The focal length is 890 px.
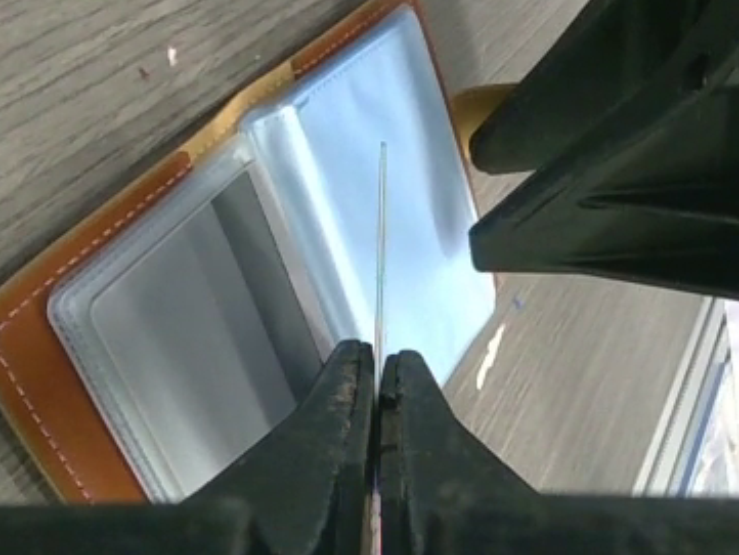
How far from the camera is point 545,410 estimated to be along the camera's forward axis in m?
0.35

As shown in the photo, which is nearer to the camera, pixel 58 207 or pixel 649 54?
pixel 58 207

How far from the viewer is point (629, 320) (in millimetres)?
435

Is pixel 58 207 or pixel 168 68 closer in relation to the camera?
pixel 58 207

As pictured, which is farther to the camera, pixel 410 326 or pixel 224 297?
pixel 410 326

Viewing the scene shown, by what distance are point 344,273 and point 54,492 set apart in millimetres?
83

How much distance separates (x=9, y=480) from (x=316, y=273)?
7.9 centimetres

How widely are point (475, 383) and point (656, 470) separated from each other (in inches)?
8.97

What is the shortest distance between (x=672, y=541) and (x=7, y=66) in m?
0.14

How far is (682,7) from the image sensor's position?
22.9 centimetres

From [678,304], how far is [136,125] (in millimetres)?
415

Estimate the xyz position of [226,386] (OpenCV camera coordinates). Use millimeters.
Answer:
(-28, 21, 175)

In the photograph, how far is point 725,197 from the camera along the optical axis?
0.21 metres

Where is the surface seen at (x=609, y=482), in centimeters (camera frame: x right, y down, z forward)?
(11.2, 9.6, 41.4)

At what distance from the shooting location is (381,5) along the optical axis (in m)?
0.23

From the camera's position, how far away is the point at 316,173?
19.8 centimetres

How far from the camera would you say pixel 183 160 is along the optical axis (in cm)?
17.2

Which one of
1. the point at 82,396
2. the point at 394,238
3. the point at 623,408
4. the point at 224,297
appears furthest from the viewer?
the point at 623,408

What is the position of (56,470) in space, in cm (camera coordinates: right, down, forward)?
(-5.2, 3.2, 14.9)

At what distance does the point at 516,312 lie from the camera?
1.056 ft

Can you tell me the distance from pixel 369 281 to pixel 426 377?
3.86 inches

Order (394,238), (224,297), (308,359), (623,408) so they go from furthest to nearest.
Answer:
1. (623,408)
2. (394,238)
3. (308,359)
4. (224,297)

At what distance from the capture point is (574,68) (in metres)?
0.24
